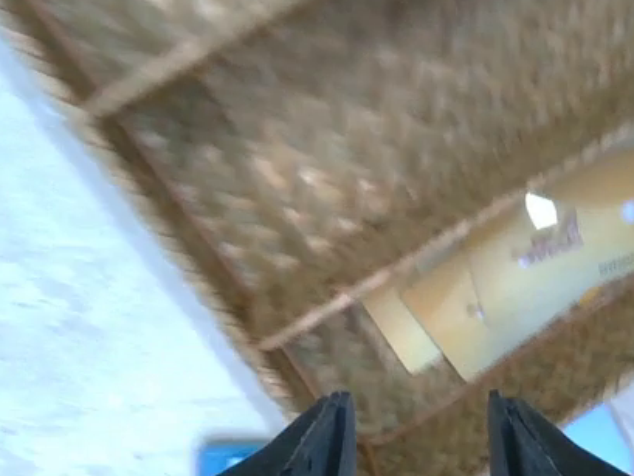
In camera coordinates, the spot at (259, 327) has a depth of 23cm.
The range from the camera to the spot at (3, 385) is 28cm.
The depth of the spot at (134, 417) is 28cm.
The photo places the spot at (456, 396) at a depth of 29cm.
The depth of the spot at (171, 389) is 28cm.
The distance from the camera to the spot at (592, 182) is 27cm.
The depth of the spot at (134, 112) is 25cm.
